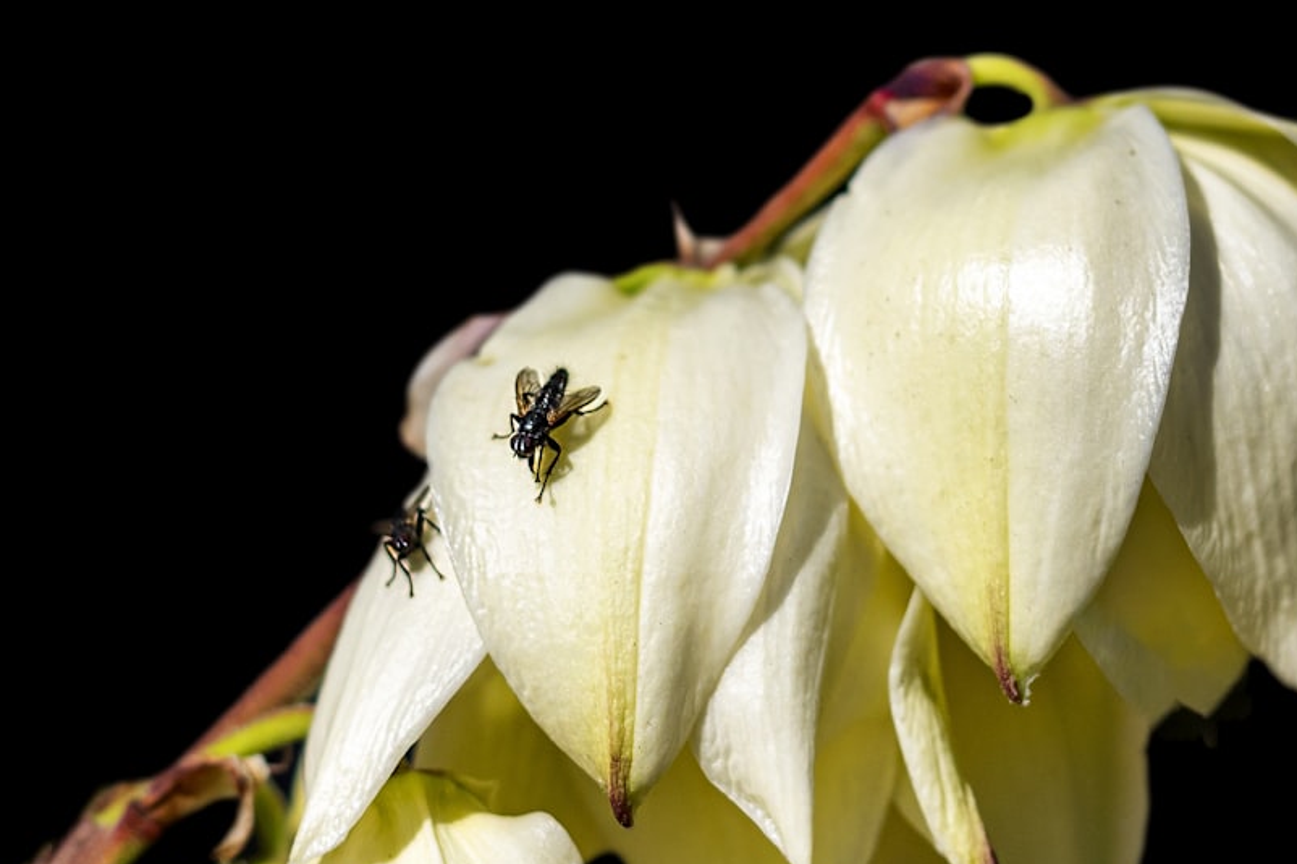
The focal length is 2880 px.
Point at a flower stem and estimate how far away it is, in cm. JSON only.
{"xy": [840, 159], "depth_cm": 23.3}
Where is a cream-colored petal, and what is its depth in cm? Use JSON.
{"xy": [1005, 356], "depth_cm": 19.6}
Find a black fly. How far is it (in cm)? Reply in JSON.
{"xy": [544, 418], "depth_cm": 19.6}
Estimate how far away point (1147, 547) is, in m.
0.21
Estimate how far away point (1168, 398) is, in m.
0.20
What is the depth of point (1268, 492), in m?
0.20
